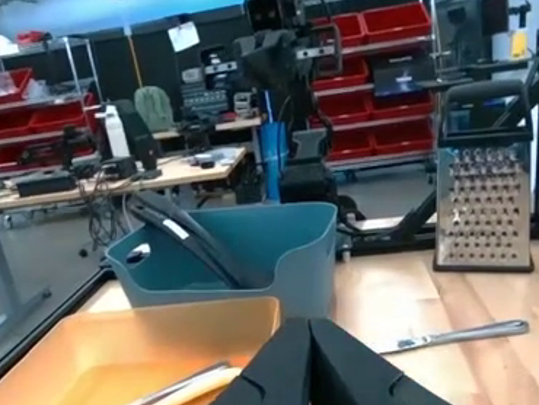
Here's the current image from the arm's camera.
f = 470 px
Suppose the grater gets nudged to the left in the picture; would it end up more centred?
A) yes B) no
A
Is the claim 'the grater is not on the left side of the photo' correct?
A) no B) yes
B
